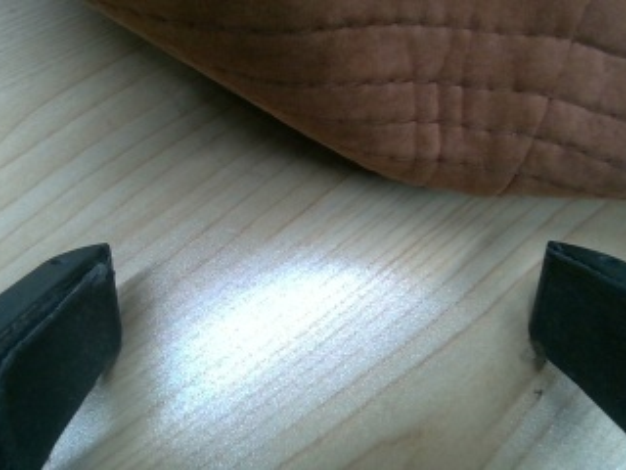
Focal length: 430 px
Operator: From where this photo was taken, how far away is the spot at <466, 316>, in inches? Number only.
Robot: 4.5
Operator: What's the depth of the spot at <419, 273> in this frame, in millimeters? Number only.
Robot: 117
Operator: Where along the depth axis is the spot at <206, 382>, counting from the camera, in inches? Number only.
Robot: 4.0
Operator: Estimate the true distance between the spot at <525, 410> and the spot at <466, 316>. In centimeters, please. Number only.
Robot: 2.5
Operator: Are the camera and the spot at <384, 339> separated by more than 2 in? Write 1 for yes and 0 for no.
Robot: 1
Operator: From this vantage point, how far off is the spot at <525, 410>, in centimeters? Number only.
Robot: 10.5
